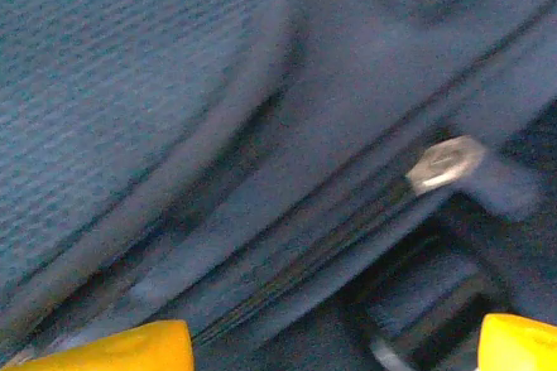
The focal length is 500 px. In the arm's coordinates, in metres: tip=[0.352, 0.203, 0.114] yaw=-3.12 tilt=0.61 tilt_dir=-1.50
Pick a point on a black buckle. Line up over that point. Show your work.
Black buckle: at (432, 313)
Going straight down, the gripper lands at: (341, 314)
Offset right in the picture ≈ 0.022 m
Offset up in the picture ≈ 0.001 m
Picture right, in the arm's axes = (cos(yaw), sin(yaw)) = (cos(-3.12), sin(-3.12)) = (-1.000, -0.022)
Picture up, in the arm's axes = (-sin(yaw), cos(yaw)) = (0.022, -1.000)
Move = offset right · picture right + offset up · picture up = 0.022 · (-1.000, -0.022) + 0.001 · (0.022, -1.000) = (-0.022, -0.001) m
Target = tip + move = (0.352, 0.203) + (-0.022, -0.001) = (0.330, 0.202) m
Length of the move = √((-0.022)² + (-0.001)²) = 0.022 m
Lined up to begin with (within 0.02 m)? 0.022 ≥ 0.02, so no
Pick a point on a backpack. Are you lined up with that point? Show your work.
Backpack: at (76, 41)
Going straight down, the gripper lands at: (341, 314)
Offset right in the picture ≈ -0.035 m
Offset up in the picture ≈ 0.047 m
Picture right, in the arm's axes = (cos(yaw), sin(yaw)) = (cos(-3.12), sin(-3.12)) = (-1.000, -0.022)
Picture up, in the arm's axes = (-sin(yaw), cos(yaw)) = (0.022, -1.000)
Move = offset right · picture right + offset up · picture up = -0.035 · (-1.000, -0.022) + 0.047 · (0.022, -1.000) = (0.036, -0.046) m
Target = tip + move = (0.352, 0.203) + (0.036, -0.046) = (0.388, 0.157) m
Length of the move = √(0.036² + (-0.046)²) = 0.058 m
Lined up (within 0.02 m)? 0.058 ≥ 0.02, so no
